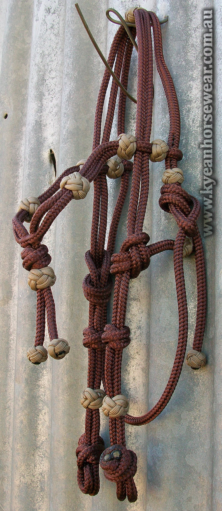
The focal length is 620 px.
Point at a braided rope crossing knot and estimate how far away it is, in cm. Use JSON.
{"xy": [120, 470], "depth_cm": 64.4}
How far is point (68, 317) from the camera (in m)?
0.783
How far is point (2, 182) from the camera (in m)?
0.959
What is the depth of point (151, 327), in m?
0.710
